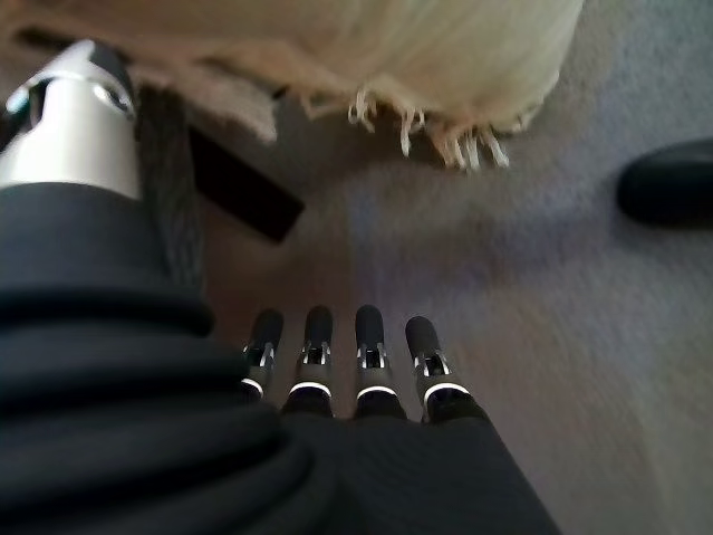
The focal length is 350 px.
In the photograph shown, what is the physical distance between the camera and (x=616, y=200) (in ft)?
1.30

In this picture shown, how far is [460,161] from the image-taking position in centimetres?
41.0

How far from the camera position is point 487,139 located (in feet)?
1.32

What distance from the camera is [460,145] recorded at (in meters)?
0.41

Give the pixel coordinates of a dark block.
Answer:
[241, 183]
